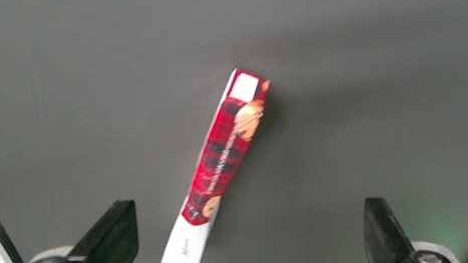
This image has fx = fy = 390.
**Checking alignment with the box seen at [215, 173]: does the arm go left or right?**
left

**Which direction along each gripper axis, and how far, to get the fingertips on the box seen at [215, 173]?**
left by 0.058 m / down by 0.113 m / forward by 0.283 m

